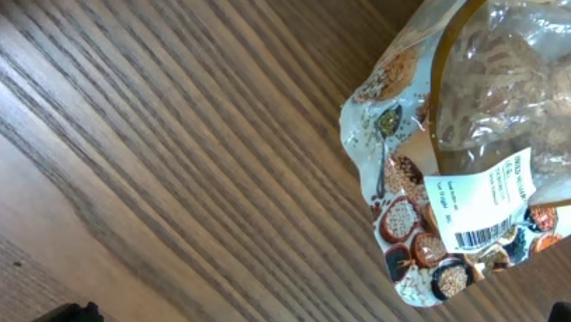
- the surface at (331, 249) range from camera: 20.1 cm
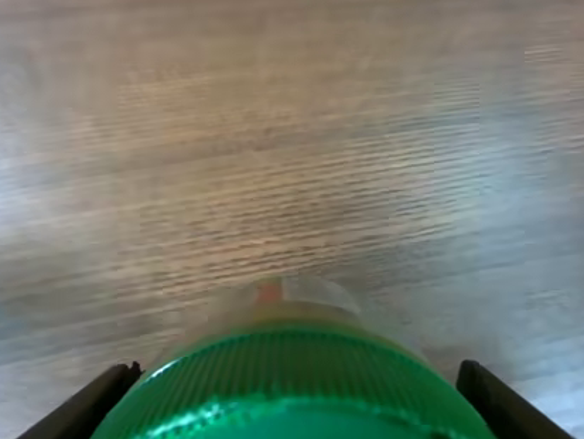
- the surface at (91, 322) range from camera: 19.0 cm
